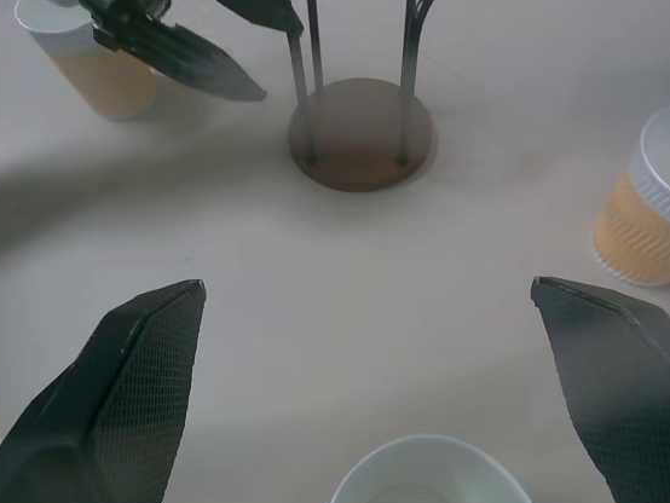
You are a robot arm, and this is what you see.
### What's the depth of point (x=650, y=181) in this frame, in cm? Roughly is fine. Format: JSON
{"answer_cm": 23}

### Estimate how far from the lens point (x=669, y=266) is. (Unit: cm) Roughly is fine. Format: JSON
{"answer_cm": 26}

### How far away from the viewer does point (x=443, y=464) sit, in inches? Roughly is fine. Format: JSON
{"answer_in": 8}

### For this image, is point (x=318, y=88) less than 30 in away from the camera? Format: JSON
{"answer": true}

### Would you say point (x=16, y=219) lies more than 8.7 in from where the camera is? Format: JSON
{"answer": true}

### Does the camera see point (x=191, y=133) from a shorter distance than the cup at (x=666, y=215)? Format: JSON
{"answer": false}

